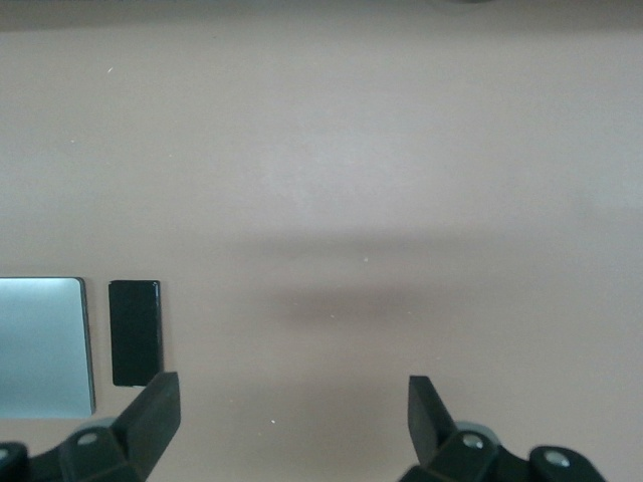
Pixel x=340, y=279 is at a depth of 54.5 centimeters.
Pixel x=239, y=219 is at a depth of 54.0 centimeters.
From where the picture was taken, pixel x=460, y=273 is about 53.9 centimeters away.
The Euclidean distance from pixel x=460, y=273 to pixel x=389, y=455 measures 28.9 centimeters.
